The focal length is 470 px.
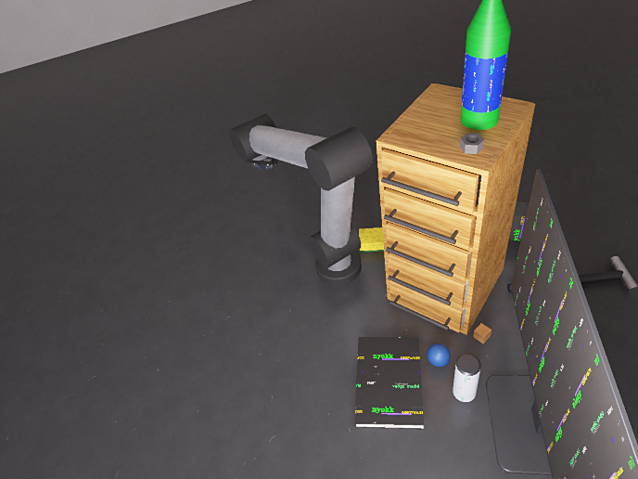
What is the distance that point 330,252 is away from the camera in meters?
1.315

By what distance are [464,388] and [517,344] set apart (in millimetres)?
229

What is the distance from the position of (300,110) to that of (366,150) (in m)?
1.190

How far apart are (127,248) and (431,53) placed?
170.6 cm

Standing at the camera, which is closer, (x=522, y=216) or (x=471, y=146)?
(x=471, y=146)

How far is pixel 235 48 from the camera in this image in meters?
2.721

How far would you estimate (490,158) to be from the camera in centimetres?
87.6

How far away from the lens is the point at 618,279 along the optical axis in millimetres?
1279

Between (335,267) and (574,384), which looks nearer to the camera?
(574,384)

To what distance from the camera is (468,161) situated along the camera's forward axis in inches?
34.63

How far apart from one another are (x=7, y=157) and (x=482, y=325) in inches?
86.21

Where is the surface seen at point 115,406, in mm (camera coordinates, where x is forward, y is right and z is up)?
(1245, -523, -428)

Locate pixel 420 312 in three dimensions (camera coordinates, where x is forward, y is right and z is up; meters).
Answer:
(1.271, 0.274, -0.195)

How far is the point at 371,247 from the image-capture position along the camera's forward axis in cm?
146.8

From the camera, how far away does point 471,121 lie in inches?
36.85

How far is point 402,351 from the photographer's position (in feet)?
3.954

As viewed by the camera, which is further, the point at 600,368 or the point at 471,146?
the point at 471,146
